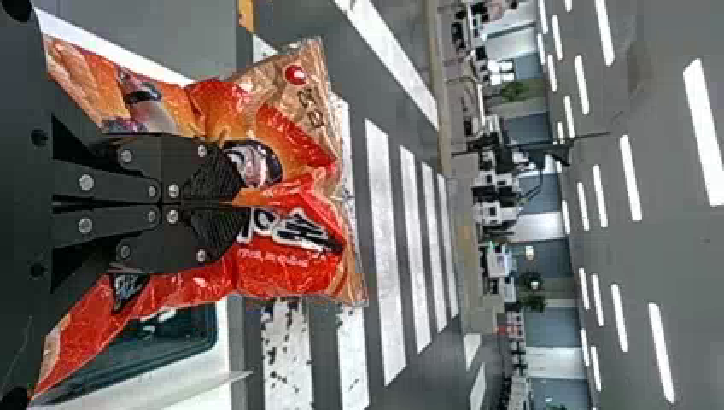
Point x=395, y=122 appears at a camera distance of 408 cm.
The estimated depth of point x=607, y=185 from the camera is 684 cm.
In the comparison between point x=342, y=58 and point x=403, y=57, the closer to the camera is point x=342, y=58.
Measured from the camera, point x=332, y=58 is 277 cm away.
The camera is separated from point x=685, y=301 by 404 cm.
